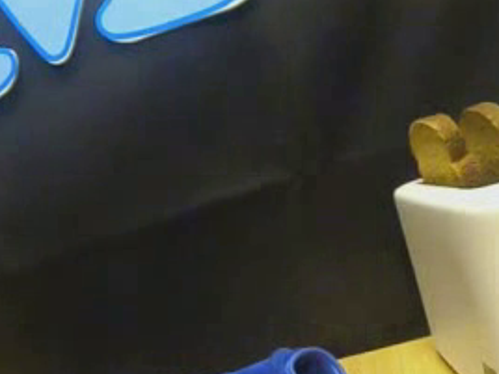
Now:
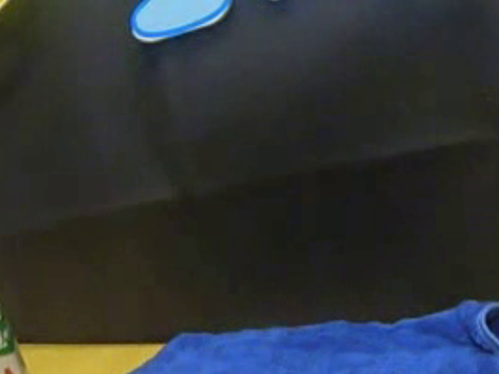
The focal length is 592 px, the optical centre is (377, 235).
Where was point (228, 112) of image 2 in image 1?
[26, 182]
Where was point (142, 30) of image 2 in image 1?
out of view
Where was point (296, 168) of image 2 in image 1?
[99, 231]
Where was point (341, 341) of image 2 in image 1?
out of view
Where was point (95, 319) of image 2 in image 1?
out of view
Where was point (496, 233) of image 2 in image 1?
[306, 272]
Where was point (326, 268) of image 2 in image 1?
[147, 328]
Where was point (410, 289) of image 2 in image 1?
[232, 338]
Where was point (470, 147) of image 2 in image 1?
[265, 190]
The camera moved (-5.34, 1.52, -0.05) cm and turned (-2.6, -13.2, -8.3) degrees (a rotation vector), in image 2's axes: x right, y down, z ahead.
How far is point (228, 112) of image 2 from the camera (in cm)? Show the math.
In image 1: (26, 182)
Lens distortion: too large to triangulate
Estimated depth ≈ 53.6 cm
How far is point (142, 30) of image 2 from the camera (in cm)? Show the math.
In image 1: out of view, so can't triangulate
Estimated depth ≈ 52.3 cm
